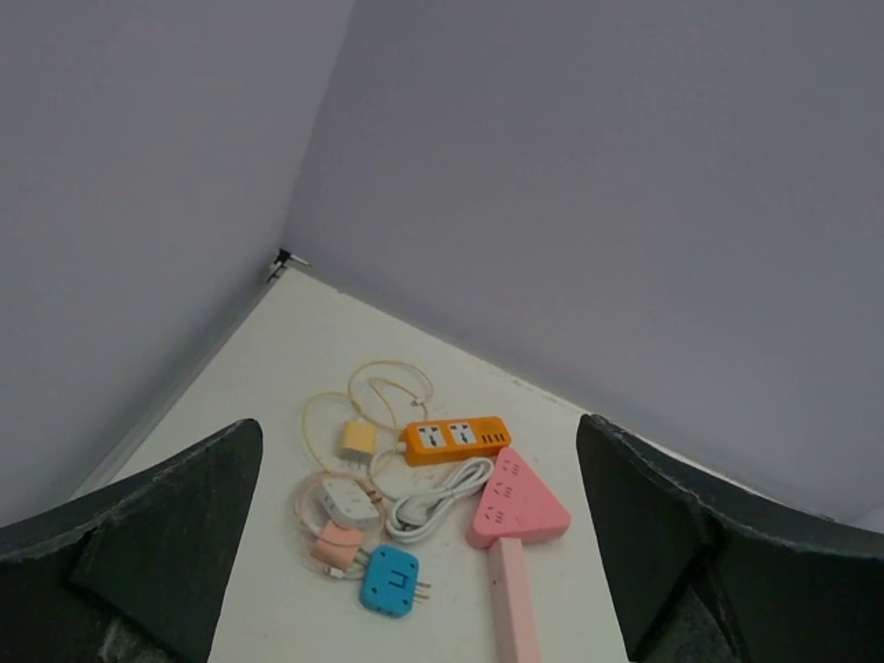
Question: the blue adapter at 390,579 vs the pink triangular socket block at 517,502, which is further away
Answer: The pink triangular socket block

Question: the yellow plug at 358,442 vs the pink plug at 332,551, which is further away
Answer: The yellow plug

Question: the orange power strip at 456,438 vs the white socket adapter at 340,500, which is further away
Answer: The orange power strip

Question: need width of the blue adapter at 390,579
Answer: 5.9 cm

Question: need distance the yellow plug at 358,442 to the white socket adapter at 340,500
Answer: 9.2 cm

